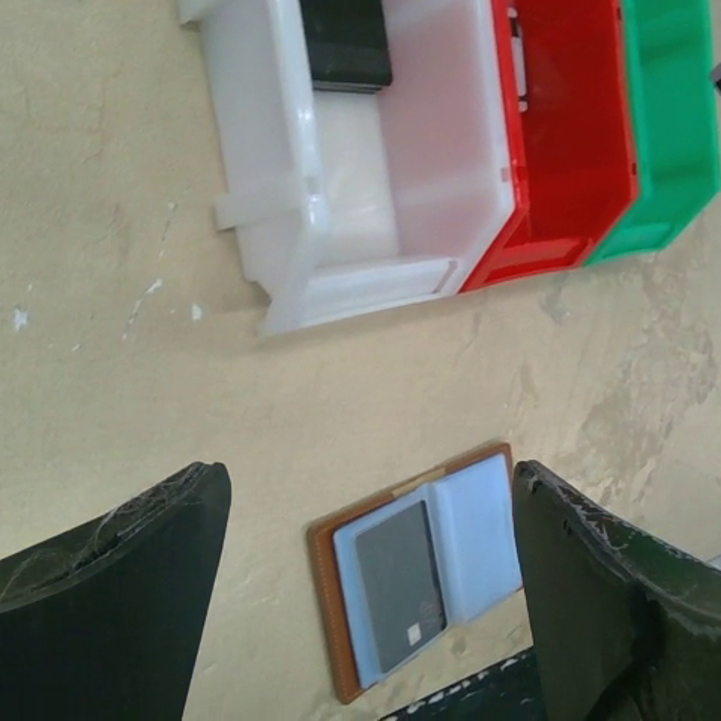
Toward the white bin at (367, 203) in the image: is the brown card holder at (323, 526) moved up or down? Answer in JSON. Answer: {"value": "up"}
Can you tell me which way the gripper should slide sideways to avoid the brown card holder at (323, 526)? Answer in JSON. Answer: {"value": "right"}
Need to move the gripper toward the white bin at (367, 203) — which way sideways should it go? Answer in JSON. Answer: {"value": "left"}
